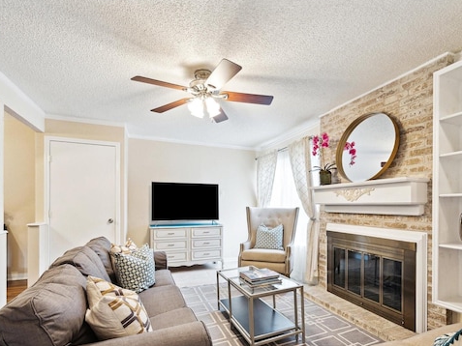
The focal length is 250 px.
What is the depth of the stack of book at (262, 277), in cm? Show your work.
Edges: (239, 276), (280, 276)
Actual size ≈ 37.2 cm
Apparent size = 280 - 239 = 41 px
Depth = focal length · actual size / apparent size = 250 · 37.2 / 41 = 226.8 cm
